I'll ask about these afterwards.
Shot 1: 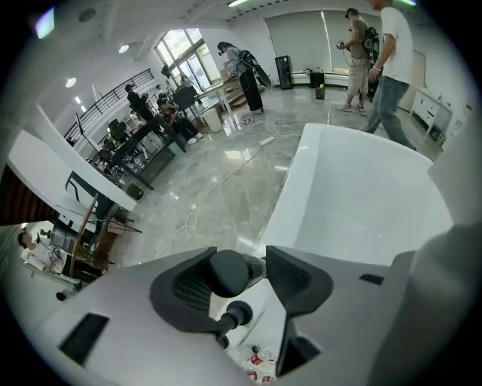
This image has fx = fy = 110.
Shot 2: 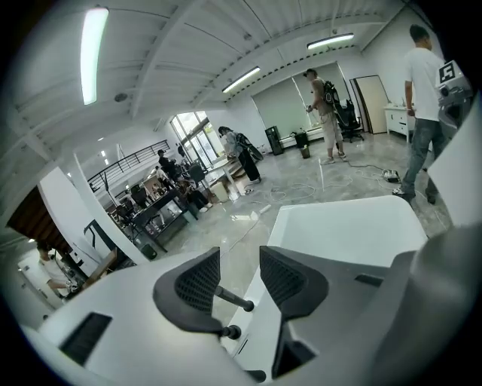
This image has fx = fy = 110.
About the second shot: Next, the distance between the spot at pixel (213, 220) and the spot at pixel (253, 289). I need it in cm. approximately 186 centimetres
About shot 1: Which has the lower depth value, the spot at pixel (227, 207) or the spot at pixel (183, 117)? the spot at pixel (227, 207)
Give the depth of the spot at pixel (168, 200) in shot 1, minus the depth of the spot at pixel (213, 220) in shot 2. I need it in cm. -75 centimetres
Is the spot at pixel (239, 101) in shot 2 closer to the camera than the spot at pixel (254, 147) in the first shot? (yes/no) no
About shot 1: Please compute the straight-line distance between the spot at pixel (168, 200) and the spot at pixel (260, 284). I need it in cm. approximately 155 centimetres
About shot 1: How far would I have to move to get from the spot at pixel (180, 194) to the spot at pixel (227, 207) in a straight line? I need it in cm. approximately 75 centimetres
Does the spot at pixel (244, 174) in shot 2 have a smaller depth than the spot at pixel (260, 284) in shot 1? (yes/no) no
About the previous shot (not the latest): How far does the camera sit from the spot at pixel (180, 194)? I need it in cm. approximately 136 centimetres
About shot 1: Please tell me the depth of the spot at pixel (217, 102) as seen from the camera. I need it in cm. approximately 272 centimetres
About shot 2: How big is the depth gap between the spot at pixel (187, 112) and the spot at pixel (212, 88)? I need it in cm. approximately 50 centimetres
